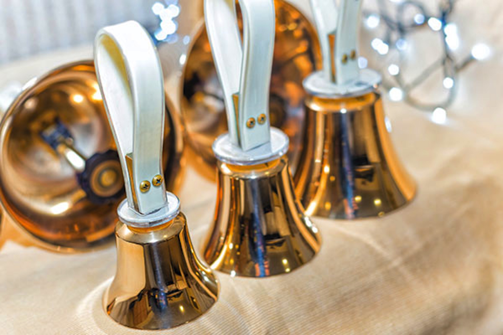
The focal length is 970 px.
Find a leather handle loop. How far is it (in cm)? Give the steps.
Pixel: (134, 108)
Edges: (122, 24), (149, 212)
Apparent span = sqrt((149 - 122)^2 + (212 - 24)^2) = 190 px
Physical span: about 12.5 cm
Depth = focal length * physical span / apparent span = 970 * 12.5 / 190 = 63.8 cm
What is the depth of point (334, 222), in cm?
81.9
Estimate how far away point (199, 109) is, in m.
0.89
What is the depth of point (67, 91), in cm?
84.3
